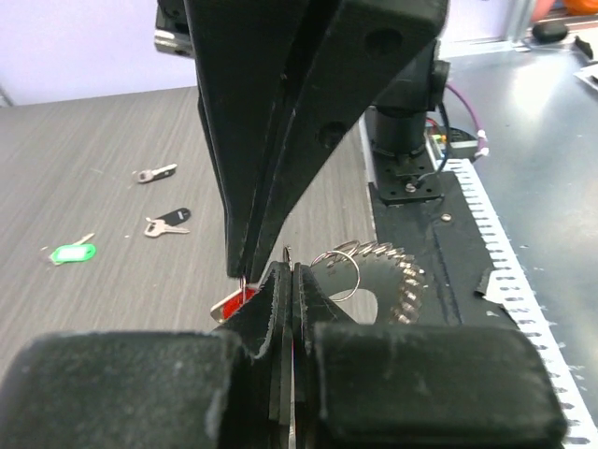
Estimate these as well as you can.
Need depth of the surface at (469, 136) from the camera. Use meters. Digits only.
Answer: 0.480
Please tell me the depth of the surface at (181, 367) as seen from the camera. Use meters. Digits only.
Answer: 0.032
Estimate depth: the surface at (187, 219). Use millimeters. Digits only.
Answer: 438
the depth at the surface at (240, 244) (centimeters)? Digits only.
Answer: 13.4
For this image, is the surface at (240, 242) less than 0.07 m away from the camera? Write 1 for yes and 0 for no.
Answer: 0
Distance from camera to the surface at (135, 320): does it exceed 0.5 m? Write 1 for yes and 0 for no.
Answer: 0
